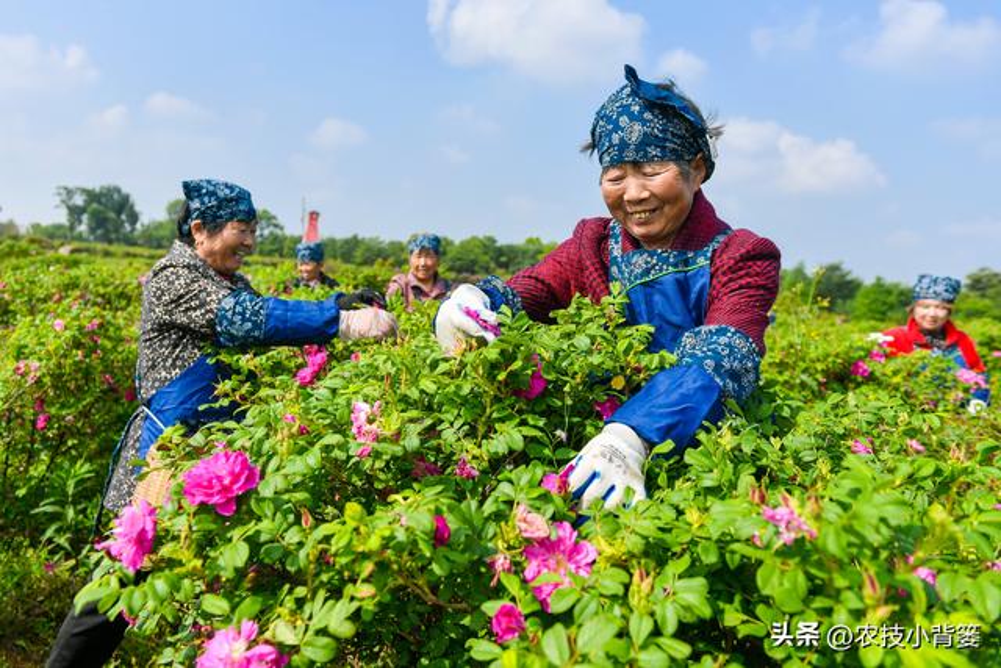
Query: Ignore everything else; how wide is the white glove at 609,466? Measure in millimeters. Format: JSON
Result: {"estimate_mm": 109}
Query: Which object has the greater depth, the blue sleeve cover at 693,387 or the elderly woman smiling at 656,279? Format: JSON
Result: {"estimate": "elderly woman smiling"}
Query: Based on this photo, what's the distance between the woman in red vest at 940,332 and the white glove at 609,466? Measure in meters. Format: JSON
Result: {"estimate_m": 3.457}
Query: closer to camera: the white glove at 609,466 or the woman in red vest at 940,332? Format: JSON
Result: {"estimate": "white glove"}
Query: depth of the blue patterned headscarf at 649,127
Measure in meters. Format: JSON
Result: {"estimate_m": 1.525}
